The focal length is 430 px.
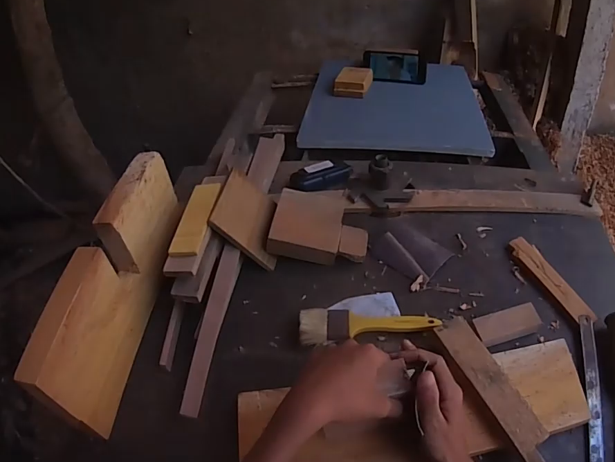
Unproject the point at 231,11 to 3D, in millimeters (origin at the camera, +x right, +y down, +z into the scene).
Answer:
(-259, -746, 1287)

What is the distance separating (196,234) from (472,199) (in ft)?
1.456

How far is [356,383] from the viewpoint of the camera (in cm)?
33.4

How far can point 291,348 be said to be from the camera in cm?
51.7

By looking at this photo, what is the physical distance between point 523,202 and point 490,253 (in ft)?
0.468

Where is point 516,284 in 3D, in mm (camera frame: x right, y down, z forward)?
(296, 69, 550)

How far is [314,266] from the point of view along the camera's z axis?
0.604m

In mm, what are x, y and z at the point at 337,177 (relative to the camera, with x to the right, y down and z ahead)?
(50, -92, 725)

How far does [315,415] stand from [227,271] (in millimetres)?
299

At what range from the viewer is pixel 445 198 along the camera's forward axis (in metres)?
0.678

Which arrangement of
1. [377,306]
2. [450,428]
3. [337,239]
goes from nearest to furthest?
[450,428] < [377,306] < [337,239]

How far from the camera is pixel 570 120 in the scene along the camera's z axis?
3.922ft

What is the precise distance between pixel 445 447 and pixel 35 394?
16.27 inches

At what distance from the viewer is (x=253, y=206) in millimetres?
612

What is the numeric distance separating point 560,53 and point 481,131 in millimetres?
635

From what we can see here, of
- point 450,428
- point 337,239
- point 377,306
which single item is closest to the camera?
point 450,428

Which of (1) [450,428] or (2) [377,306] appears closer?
(1) [450,428]

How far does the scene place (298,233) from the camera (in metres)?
0.608

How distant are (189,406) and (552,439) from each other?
1.389ft

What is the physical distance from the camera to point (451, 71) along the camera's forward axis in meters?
1.067

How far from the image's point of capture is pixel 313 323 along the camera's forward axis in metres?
0.504

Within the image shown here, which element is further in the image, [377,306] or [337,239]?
[337,239]
